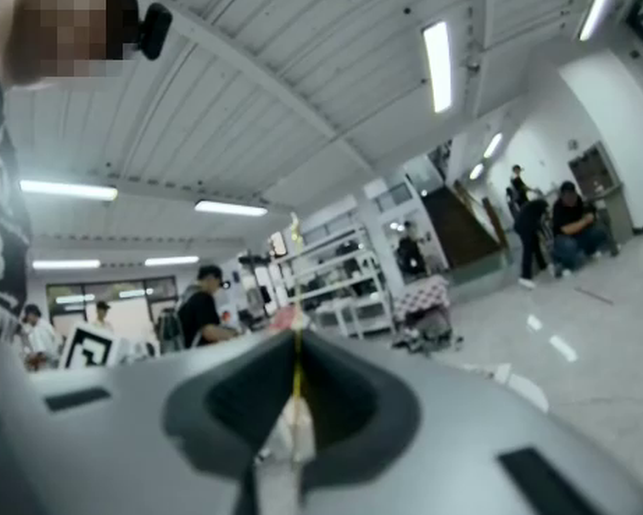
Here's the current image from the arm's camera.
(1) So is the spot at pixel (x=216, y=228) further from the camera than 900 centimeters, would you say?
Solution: No
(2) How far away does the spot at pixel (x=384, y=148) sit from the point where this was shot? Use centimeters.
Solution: 322.2 centimeters
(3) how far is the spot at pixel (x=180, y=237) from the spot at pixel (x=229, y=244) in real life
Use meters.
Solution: 1.264 meters
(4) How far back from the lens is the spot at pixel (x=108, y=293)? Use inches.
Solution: 145.1 inches
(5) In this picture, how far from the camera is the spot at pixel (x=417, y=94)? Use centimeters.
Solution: 207.3 centimeters
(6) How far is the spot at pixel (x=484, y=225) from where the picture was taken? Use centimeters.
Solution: 489.1 centimeters
